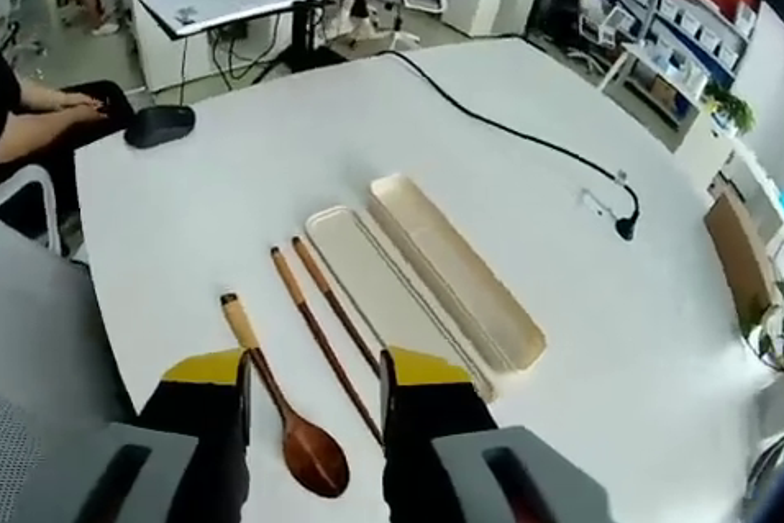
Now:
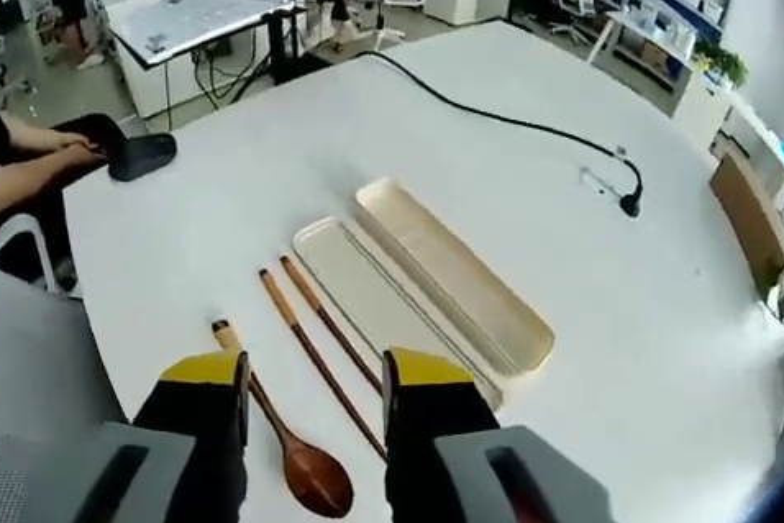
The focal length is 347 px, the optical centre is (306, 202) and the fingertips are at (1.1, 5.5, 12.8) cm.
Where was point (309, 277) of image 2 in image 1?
[319, 260]
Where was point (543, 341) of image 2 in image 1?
[534, 344]
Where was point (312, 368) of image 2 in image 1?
[316, 347]
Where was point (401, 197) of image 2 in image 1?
[412, 192]
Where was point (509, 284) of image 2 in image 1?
[508, 288]
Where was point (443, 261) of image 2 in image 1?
[448, 259]
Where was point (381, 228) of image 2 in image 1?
[392, 220]
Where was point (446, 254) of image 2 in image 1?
[451, 253]
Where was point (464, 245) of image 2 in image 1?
[468, 245]
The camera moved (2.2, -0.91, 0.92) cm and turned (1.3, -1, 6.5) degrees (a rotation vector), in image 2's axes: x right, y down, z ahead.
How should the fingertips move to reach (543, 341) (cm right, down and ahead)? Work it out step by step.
Same point in image 1: (534, 344)
Lens distortion: too large to triangulate
Estimated depth ~ 22.8 cm
Right of the camera ~ 20.3 cm
Down from the camera ~ 12.0 cm
Offset = (right, down, depth) - fingertips = (20.3, 12.0, 22.8) - (1.1, 5.5, 12.8) = (19.2, 6.5, 10.0) cm
Would the fingertips close on that exact spot? no
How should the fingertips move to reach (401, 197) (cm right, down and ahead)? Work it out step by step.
Same point in image 1: (412, 192)
Lens distortion: too large to triangulate
Estimated depth ~ 35.3 cm
Right of the camera = (x - centre x) * depth / focal length = (401 - 306) * 35.3 / 347 = 9.7 cm
Down from the camera = (y - centre y) * depth / focal length = (197 - 202) * 35.3 / 347 = -0.5 cm
Offset = (right, down, depth) - fingertips = (9.7, -0.5, 35.3) - (1.1, 5.5, 12.8) = (8.6, -6.0, 22.5) cm
Would the fingertips close on that exact spot? no
